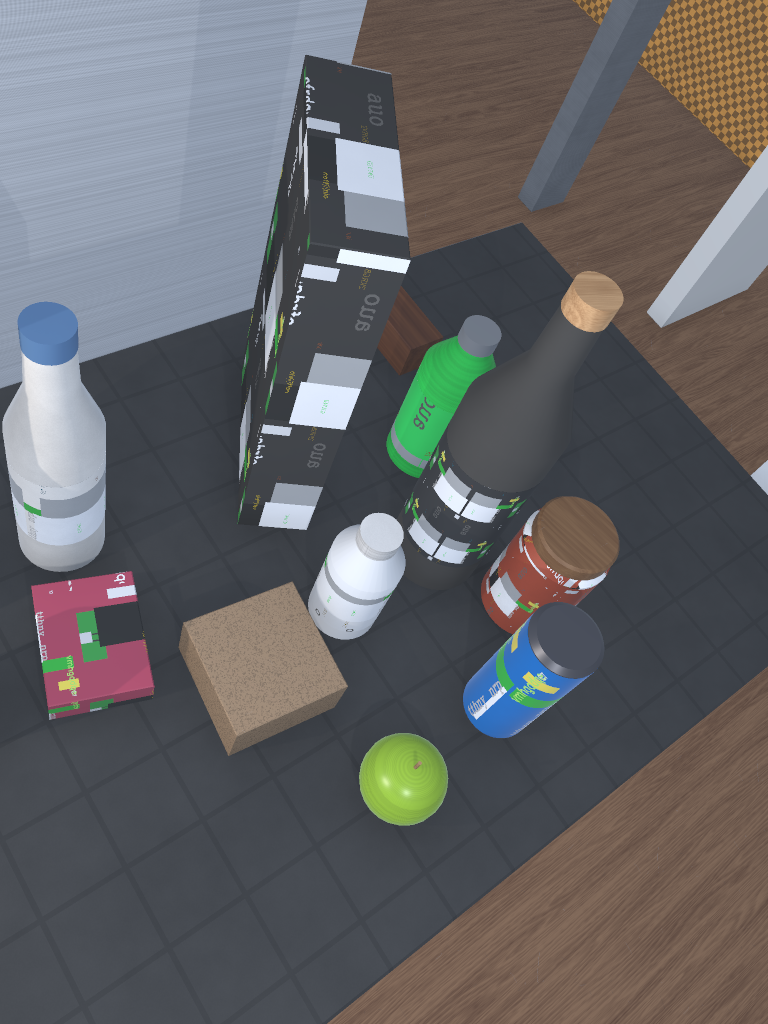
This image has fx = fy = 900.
Q: Camera distance of the bottle located at <440, 392>, in cm?
A: It's roughly 68.9 cm from the lens.
Q: How far away from the viewer does the box located at <92, 644> sit, in cm?
A: Depth: 60.1 cm.
Q: how far away is the spot at <101, 29> from the camera in this shot
I need it in cm.
A: About 90.5 cm.
Q: please estimate depth for the spot at <374, 187>
I need it in cm.
A: Around 50.3 cm.
Q: Less than 100 cm between the lens and the spot at <348, 363>?
A: Yes
Q: Say the depth of the spot at <306, 366>. I need it in cm.
A: Roughly 55.0 cm from the viewpoint.
